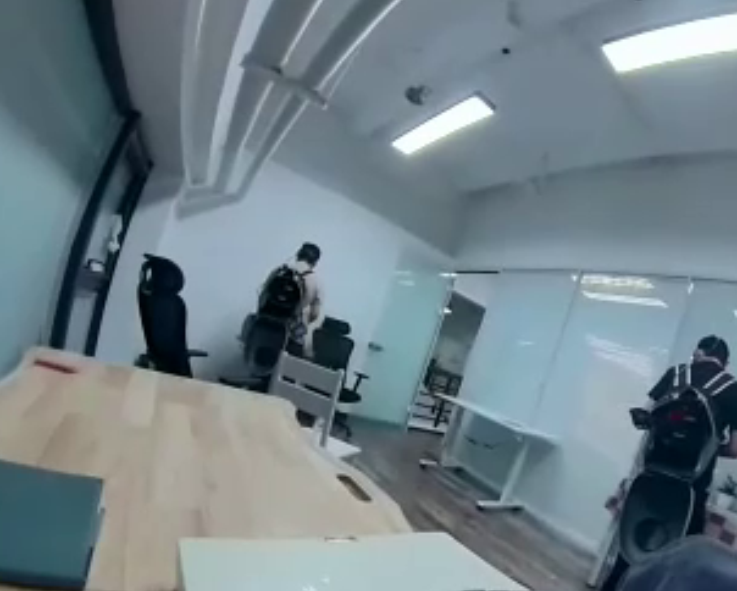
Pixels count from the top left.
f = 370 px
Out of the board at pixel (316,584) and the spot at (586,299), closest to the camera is the board at pixel (316,584).
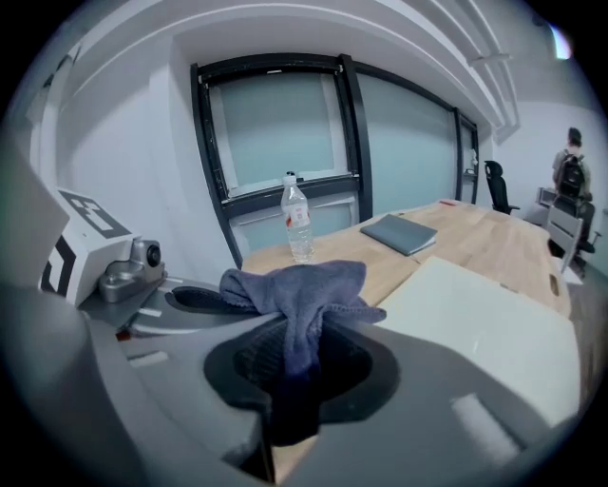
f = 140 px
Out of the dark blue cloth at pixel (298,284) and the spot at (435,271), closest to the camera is the dark blue cloth at pixel (298,284).
